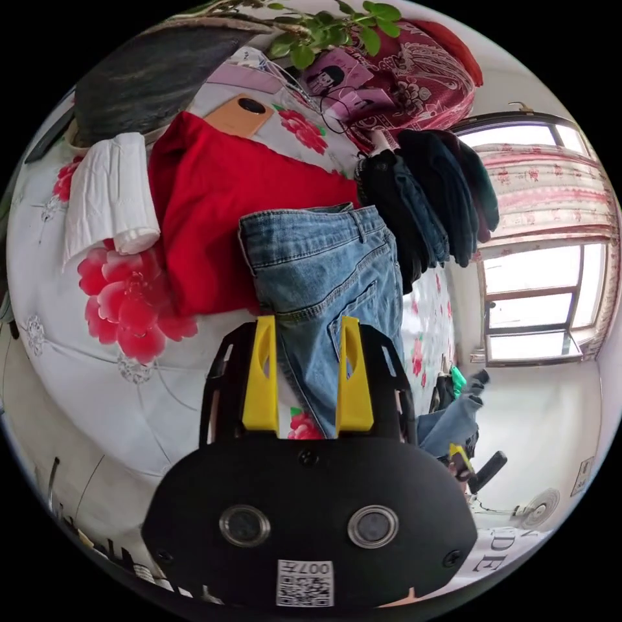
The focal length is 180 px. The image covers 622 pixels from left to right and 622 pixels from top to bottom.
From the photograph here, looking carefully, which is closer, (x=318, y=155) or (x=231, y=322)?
(x=231, y=322)

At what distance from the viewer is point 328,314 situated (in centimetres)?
18.0

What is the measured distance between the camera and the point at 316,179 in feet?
0.78

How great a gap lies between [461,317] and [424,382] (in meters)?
1.63

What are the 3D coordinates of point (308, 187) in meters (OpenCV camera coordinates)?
(-0.006, -0.183, 0.224)

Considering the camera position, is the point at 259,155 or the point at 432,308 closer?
the point at 259,155

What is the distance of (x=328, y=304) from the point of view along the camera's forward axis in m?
0.18

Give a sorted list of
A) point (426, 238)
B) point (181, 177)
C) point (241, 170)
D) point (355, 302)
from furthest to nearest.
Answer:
point (426, 238), point (355, 302), point (241, 170), point (181, 177)

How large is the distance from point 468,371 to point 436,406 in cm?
204.6

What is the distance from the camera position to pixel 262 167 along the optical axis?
167 millimetres

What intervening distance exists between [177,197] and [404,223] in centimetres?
43.1

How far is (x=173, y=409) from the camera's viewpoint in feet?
0.38

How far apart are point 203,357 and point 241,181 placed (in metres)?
0.17

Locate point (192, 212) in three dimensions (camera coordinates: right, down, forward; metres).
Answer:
(-0.097, -0.084, 0.115)

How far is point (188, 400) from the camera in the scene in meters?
0.13

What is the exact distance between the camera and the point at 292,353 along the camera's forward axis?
188 millimetres

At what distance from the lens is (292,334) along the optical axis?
175 millimetres

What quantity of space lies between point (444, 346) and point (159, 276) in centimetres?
143.1

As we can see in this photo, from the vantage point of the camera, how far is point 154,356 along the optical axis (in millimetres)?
112

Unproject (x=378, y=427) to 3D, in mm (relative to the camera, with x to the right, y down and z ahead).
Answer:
(25, 43, 59)

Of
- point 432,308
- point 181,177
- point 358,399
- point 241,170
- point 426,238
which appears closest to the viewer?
point 358,399

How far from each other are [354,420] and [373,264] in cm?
23.9
